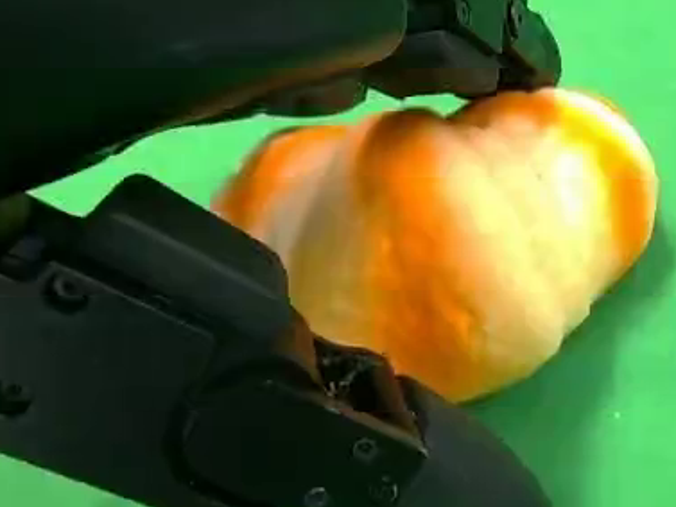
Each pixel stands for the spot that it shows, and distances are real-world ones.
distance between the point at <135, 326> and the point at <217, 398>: 12 mm.
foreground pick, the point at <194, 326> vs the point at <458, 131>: The point at <194, 326>.
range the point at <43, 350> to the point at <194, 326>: 16 mm.
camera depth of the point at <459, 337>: 131 mm.
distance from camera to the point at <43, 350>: 79 mm.
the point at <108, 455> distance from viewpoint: 83 mm.
